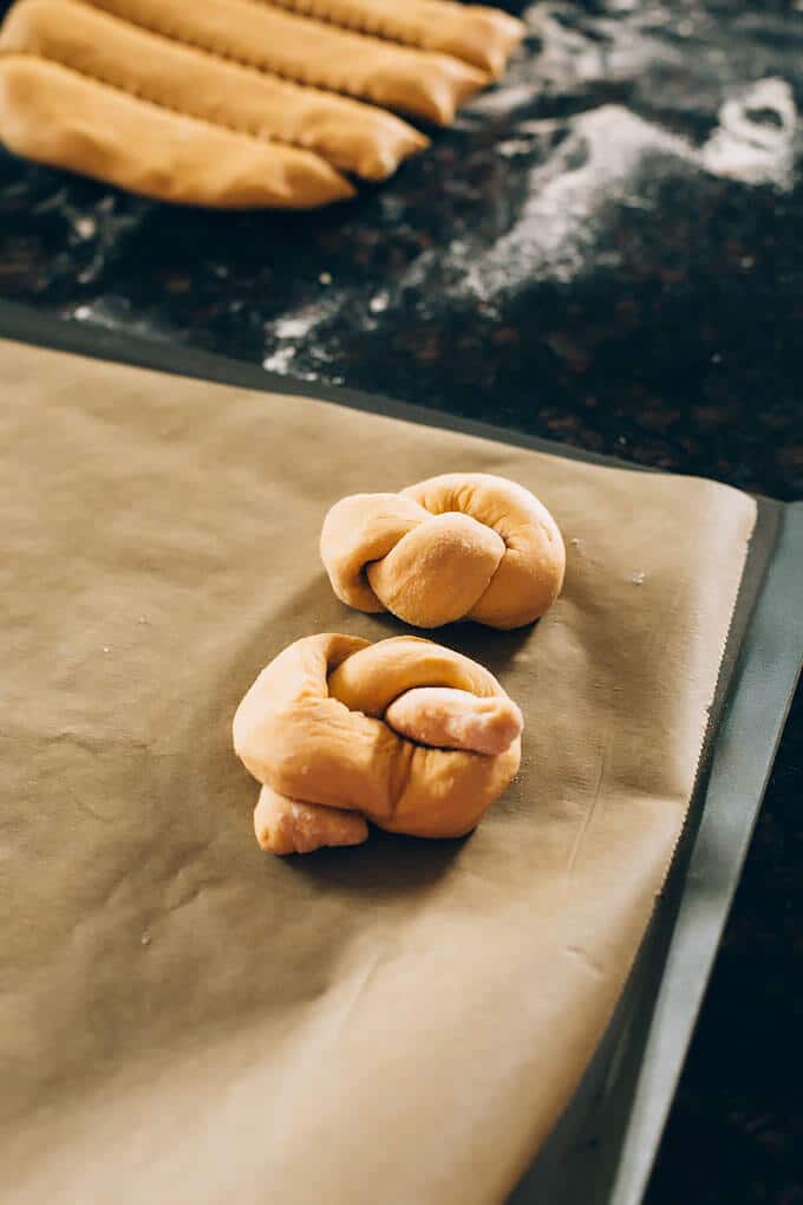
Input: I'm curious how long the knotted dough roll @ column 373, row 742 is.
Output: 8.5 centimeters
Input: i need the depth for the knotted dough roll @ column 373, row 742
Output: 51.1 centimeters
